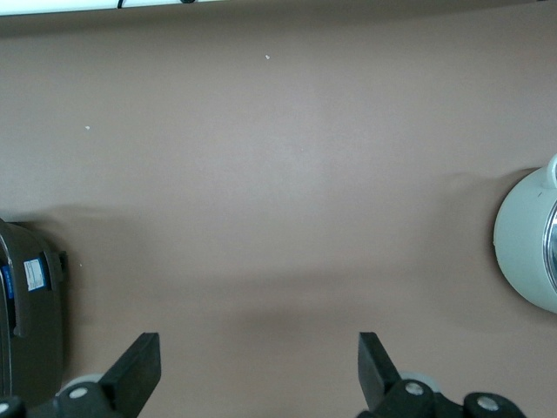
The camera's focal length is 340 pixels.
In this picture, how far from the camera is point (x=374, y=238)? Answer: I'd say 57.7 cm.
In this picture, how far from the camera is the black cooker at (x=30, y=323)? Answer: I'd say 49.0 cm.
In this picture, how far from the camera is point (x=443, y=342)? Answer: I'd say 57.7 cm.
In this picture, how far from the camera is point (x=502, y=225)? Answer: I'd say 53.9 cm.
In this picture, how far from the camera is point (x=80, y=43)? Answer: I'd say 58.6 cm.
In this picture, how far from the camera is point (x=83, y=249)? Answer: I'd say 59.9 cm.
